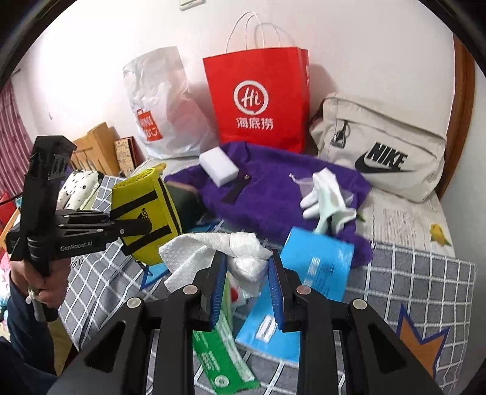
Q1. In a depth map from this camera where larger values mean farther, would the blue tissue pack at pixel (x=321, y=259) have a larger value than the white tissue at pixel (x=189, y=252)?
A1. yes

Q2. To set a sponge in the opposite half of the image from the blue tissue pack, should the robot put it in the left or right half?
A2. left

Q3. If a scanner read this picture from top to bottom, which of the blue tissue pack or the white sponge would get scanned last?
A3. the blue tissue pack

Q4. Suppose the blue tissue pack gets nudged to the left in the picture; would it end up more centred?
A4. yes

Q5. Is it true that the white sponge is closer to the camera than the green wipes packet at pixel (x=227, y=364)?
A5. no

